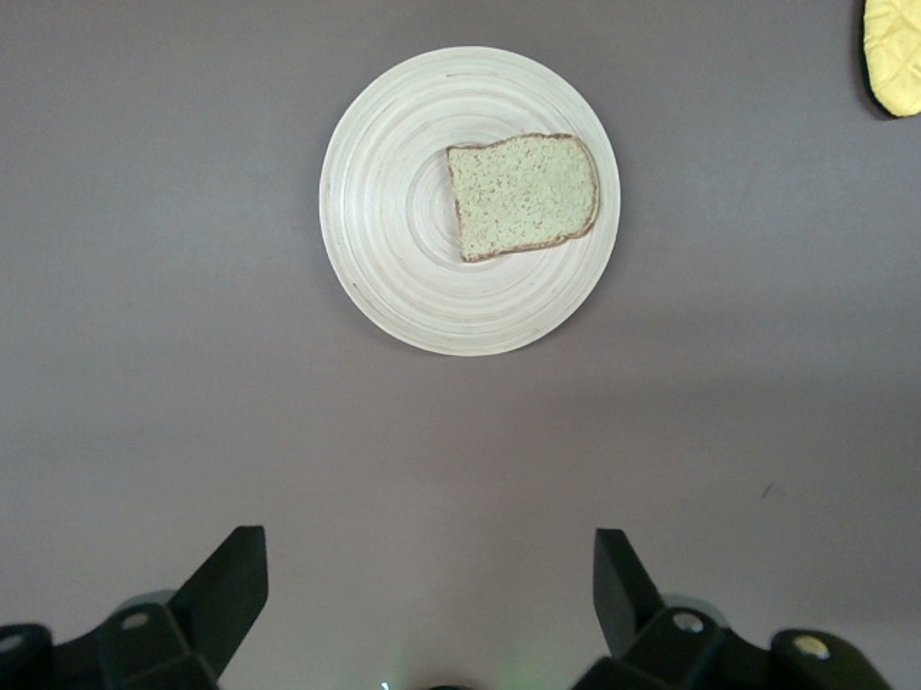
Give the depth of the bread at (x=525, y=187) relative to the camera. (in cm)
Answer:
55.4
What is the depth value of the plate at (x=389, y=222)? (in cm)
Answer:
58.5
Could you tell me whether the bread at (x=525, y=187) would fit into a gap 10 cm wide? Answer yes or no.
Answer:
No
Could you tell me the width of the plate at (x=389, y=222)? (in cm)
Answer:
30.1
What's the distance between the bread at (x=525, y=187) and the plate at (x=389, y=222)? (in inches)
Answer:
5.7
